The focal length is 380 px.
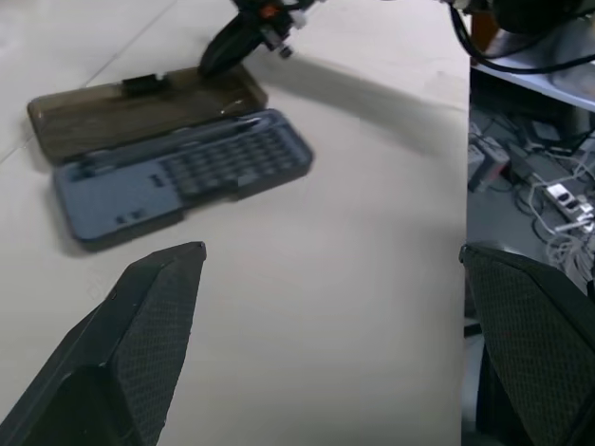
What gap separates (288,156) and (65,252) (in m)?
0.187

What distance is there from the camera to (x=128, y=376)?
6.0cm

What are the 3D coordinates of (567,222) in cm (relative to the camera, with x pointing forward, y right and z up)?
(129.7, 95.2, 0.2)

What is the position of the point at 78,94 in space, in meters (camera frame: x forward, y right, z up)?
(0.342, -0.201, 0.119)

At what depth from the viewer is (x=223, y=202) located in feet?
0.996

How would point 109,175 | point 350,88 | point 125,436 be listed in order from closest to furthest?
1. point 125,436
2. point 109,175
3. point 350,88

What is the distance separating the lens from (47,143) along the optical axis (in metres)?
0.305

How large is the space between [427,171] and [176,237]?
9.34 inches

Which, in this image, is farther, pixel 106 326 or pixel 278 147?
pixel 278 147

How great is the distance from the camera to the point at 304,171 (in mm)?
331

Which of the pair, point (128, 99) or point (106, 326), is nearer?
point (106, 326)

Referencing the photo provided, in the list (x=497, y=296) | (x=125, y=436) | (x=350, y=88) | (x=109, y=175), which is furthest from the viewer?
(x=350, y=88)

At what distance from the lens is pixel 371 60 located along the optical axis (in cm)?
45.2

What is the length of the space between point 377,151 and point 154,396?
328mm

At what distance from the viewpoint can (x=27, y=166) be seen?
0.300m

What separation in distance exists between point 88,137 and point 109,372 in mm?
309

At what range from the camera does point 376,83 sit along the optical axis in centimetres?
42.6

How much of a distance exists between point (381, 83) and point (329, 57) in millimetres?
69

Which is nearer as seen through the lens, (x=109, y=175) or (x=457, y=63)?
(x=109, y=175)

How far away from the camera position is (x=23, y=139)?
1.035 ft

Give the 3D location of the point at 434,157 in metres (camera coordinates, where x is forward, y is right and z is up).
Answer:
(0.372, 0.136, 0.066)

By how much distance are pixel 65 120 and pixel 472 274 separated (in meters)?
0.348

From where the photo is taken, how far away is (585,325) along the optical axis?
0.201 feet
